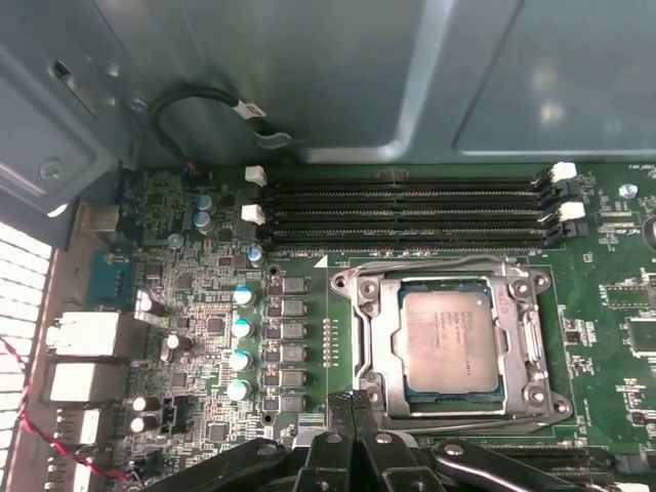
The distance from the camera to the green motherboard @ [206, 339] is 186 mm.
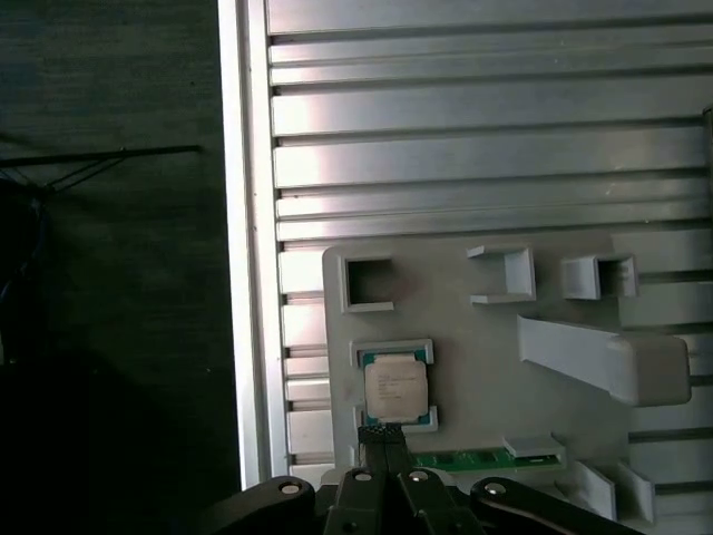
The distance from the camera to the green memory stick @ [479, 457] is 312 mm.
